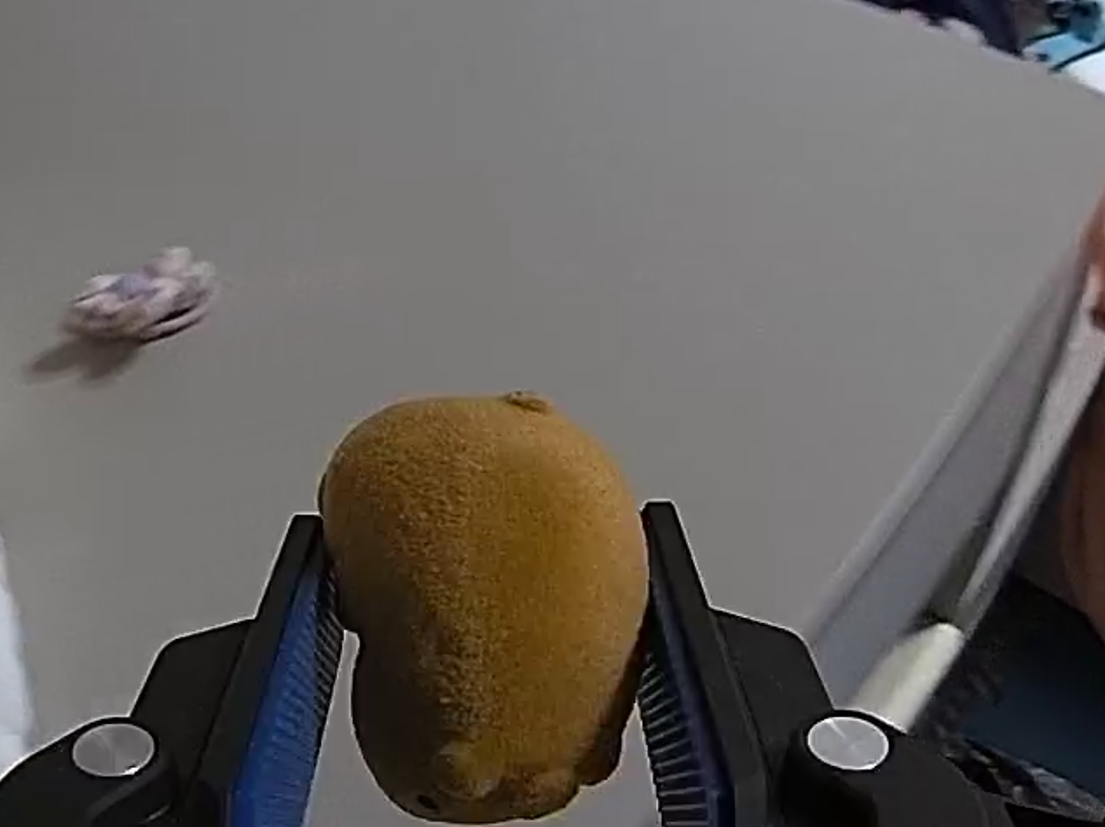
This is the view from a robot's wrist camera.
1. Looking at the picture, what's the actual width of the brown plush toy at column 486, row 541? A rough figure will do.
~3 cm.
